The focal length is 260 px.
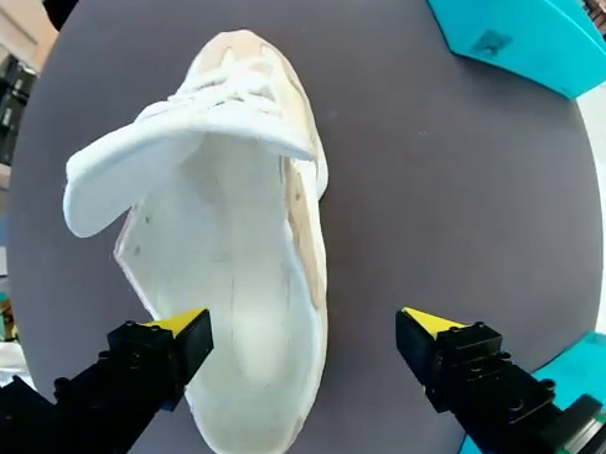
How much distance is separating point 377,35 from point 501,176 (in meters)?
0.201

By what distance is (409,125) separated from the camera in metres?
0.212

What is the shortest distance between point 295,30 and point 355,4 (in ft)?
0.297

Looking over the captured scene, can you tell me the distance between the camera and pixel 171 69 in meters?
0.211

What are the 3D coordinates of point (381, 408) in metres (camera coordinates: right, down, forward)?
(0.074, 0.176, 0.198)

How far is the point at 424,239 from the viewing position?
20.7cm

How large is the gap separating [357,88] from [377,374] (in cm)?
26.1

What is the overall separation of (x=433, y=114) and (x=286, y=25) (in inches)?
7.03

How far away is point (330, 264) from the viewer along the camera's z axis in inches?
8.06

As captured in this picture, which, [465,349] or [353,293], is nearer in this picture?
[465,349]

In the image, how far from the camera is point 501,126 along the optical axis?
0.708 ft

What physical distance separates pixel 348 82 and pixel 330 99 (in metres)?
0.028

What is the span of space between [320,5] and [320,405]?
418 mm

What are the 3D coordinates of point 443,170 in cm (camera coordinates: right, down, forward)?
(12.8, -5.1, 21.1)

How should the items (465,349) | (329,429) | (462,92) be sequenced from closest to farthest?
1. (465,349)
2. (329,429)
3. (462,92)

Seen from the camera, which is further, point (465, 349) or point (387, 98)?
point (387, 98)

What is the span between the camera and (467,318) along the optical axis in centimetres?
20.4

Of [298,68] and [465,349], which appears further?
[298,68]

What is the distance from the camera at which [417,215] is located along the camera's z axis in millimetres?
208

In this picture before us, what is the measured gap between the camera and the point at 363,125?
0.693ft

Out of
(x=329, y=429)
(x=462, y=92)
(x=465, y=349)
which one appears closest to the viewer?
(x=465, y=349)

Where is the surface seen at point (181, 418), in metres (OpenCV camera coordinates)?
(-0.125, 0.199, 0.193)

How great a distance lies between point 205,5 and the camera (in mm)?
217
